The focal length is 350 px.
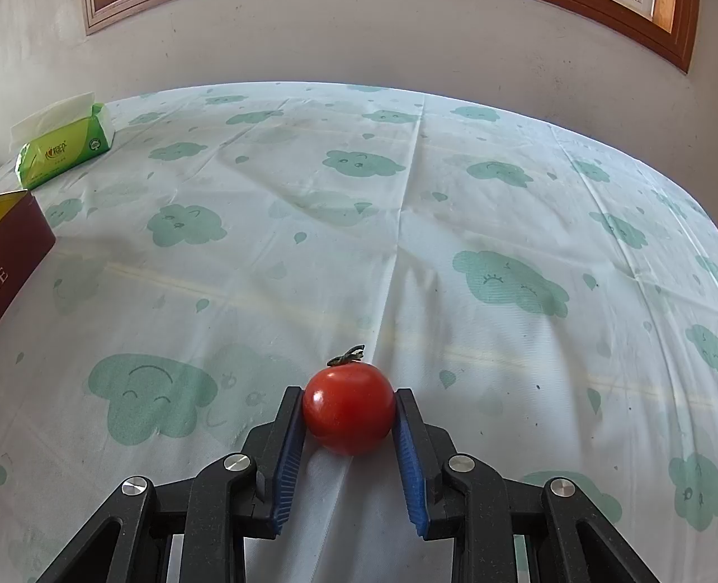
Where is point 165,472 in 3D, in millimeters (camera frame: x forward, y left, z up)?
(101, 72, -68)

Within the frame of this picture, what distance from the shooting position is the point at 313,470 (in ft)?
0.355

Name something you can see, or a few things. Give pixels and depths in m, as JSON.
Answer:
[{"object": "red tomato", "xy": [348, 406], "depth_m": 0.100}, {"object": "cloud-print cloth", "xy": [457, 242], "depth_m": 0.196}]

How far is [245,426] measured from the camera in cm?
11.8

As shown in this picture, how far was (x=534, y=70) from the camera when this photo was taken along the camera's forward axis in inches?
20.24

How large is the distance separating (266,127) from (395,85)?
0.431 meters

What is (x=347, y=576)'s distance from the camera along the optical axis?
83 millimetres

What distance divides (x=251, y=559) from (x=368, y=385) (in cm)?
7.3

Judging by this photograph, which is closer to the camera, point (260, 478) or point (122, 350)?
point (260, 478)

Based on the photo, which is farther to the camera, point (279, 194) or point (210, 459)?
point (279, 194)

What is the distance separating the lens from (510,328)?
0.155 m

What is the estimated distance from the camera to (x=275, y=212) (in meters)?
0.210

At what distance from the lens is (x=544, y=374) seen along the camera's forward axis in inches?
5.41

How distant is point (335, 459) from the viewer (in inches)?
4.40

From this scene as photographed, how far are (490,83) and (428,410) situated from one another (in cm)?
68.0

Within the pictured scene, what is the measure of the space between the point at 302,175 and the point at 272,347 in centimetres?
15.1

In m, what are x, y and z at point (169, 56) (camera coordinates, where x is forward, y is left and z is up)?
(0.632, 0.477, 0.617)

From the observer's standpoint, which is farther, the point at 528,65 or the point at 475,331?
the point at 528,65
